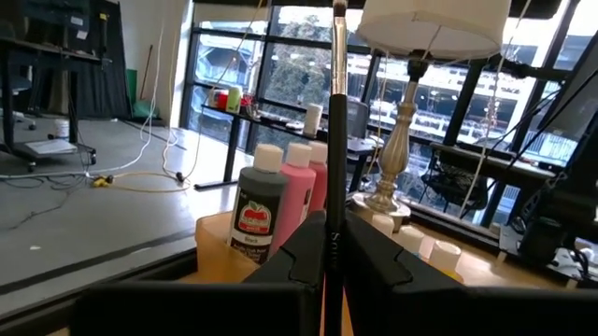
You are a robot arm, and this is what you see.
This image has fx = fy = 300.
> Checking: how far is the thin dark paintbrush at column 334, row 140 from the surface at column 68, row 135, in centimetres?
351.6 cm
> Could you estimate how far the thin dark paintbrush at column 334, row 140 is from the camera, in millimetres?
98 mm
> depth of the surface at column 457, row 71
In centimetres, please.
299.4 cm
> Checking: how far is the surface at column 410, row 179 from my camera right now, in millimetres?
3066 mm
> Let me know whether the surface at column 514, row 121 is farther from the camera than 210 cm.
yep
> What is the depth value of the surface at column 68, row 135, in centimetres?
281.8 cm
